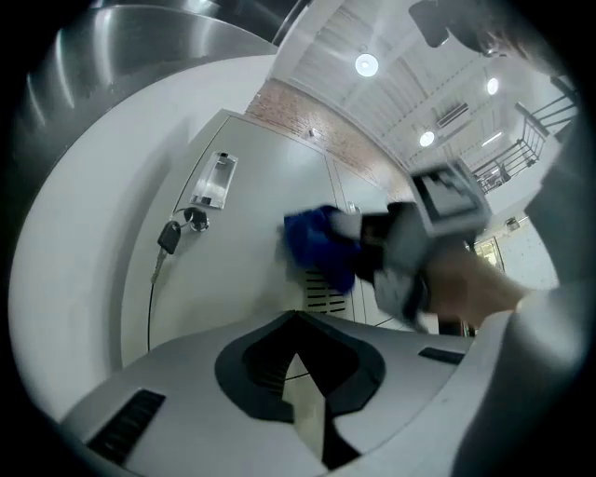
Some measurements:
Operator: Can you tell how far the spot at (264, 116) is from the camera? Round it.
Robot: roughly 1.05 metres
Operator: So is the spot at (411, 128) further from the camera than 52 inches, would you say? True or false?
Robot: true
